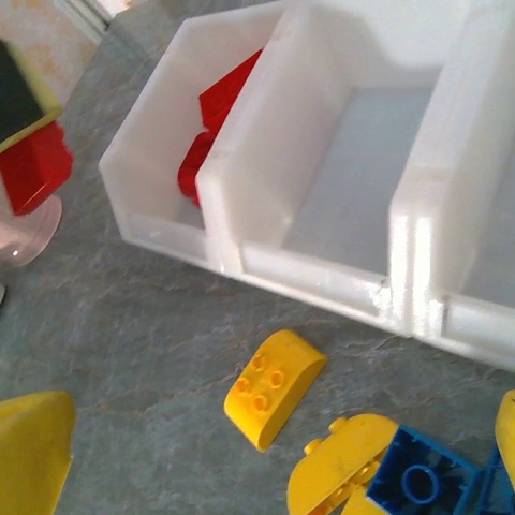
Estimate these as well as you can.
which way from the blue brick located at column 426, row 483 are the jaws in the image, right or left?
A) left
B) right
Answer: A
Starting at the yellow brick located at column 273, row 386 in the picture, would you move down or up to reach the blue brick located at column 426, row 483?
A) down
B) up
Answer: A
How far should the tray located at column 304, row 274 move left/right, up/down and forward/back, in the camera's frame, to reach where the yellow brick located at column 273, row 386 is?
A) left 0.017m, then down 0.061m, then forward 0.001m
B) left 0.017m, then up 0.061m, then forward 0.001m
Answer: A
